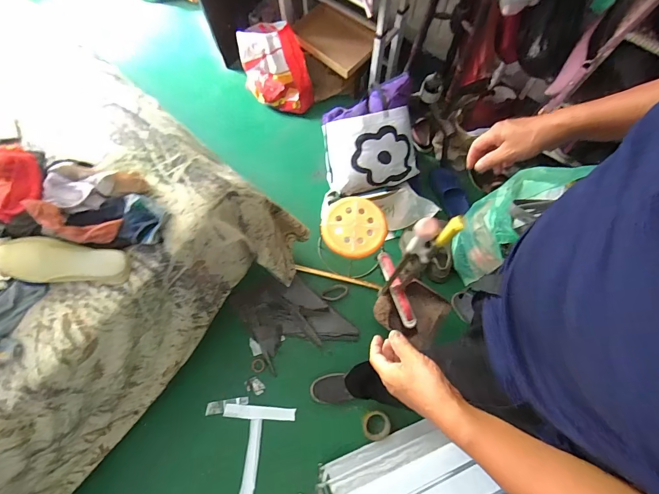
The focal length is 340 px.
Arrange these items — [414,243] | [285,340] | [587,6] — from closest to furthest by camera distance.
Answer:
[414,243] < [587,6] < [285,340]

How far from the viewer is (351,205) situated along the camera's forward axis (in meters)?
1.285

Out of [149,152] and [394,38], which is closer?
[149,152]

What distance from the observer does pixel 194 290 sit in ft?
3.078

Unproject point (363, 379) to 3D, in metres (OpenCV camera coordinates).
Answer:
(0.122, 0.478, 1.236)

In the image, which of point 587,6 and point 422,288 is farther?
point 422,288

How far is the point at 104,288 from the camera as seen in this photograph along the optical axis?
747 millimetres

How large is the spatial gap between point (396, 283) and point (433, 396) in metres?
0.741

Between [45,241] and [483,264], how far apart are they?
51.67 inches

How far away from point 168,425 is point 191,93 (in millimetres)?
1504

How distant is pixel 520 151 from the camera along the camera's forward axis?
1.792 ft

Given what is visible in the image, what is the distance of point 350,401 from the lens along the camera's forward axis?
51.92 inches

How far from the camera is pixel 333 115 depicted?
145.0cm

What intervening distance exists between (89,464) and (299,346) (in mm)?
781

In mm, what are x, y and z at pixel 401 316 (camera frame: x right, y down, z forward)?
(253, 244, 1205)

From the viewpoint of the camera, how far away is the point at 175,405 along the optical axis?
4.265ft

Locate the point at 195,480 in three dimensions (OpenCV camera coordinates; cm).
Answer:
(-48.5, 84.5, 125.0)

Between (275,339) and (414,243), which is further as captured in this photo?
(275,339)

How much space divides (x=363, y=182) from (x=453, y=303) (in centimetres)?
61.7

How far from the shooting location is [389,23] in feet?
4.665

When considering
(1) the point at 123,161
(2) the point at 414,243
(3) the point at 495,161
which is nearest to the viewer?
(3) the point at 495,161

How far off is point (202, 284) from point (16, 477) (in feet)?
2.040

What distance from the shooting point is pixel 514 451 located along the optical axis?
358mm
